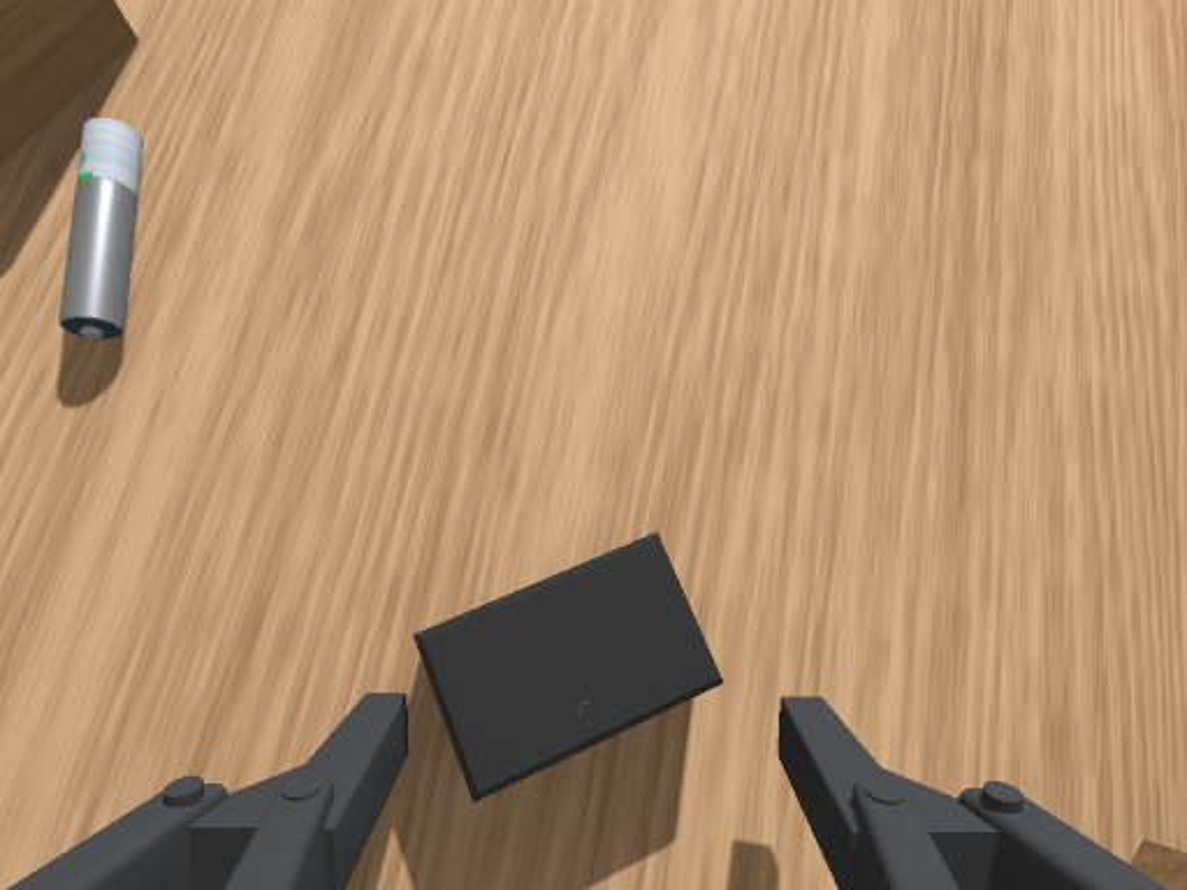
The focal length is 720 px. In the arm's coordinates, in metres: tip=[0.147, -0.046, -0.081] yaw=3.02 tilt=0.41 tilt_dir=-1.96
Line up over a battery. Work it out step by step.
Battery: pixel (103, 230)
Where the gripper would land: (586, 718)
Gap right in the image ≈ -0.096 m
Gap up in the image ≈ 0.091 m
Image right, in the arm's axes = (cos(yaw), sin(yaw)) = (cos(3.02), sin(3.02)) = (-0.993, 0.121)
Image up, in the arm's axes = (-sin(yaw), cos(yaw)) = (-0.121, -0.993)
Move = gap right · image right + gap up · image up = -0.096 · (-0.993, 0.121) + 0.091 · (-0.121, -0.993) = (0.084, -0.102) m
New position = tip + move = (0.147, -0.046) + (0.084, -0.102) = (0.231, -0.148) m
Distance to move = √(0.084² + (-0.102)²) = 0.132 m
Lined up before the move (within 0.02 m)? 0.132 ≥ 0.02, so no
